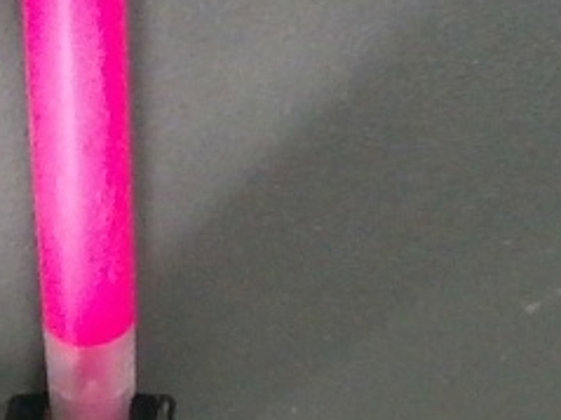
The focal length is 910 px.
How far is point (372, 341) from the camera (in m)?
0.168
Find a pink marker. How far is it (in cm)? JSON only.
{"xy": [73, 113], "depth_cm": 13.7}
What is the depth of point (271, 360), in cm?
16.7
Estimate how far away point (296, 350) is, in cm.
16.6
